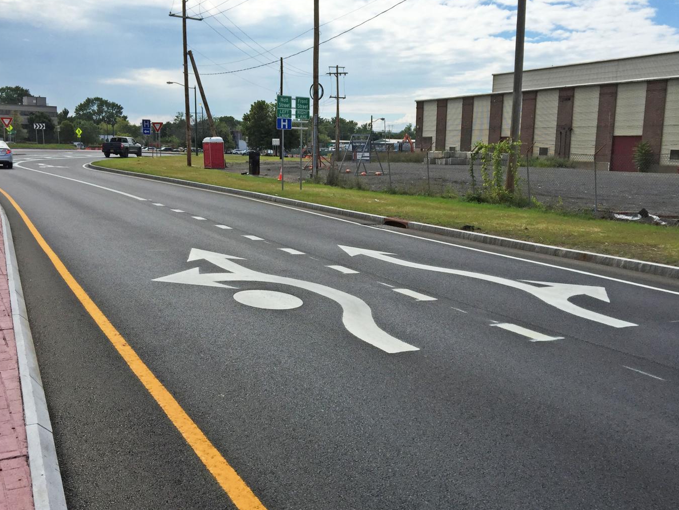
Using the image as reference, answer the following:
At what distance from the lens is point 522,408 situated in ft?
15.6

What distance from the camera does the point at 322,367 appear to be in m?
5.53

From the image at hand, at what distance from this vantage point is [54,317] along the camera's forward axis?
686 cm

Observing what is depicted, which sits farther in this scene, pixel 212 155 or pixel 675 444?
pixel 212 155

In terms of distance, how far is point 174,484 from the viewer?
143 inches

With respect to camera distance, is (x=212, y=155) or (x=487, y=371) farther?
(x=212, y=155)

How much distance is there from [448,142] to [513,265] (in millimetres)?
63886

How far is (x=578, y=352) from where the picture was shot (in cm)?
611

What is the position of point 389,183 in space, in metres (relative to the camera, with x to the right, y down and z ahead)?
(2.24, -3.21, 29.78)

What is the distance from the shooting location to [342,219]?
1697 cm

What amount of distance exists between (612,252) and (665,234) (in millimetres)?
2845

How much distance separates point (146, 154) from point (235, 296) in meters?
70.2

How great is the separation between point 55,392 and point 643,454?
4.12 metres

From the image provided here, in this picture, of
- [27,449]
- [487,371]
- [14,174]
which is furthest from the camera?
[14,174]

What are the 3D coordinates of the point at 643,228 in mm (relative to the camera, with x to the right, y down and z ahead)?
(6863, -599, 14890)

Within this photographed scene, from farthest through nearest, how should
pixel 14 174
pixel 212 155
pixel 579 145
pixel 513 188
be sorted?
pixel 579 145 > pixel 212 155 > pixel 14 174 > pixel 513 188

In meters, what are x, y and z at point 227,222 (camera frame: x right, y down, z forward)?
(-2.57, -0.75, 15.13)

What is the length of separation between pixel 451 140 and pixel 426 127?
4944 millimetres

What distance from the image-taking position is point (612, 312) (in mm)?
7686

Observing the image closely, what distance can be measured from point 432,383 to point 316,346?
1281mm

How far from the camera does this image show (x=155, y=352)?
19.1ft

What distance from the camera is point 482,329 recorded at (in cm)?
678

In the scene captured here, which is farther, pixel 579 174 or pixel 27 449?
pixel 579 174
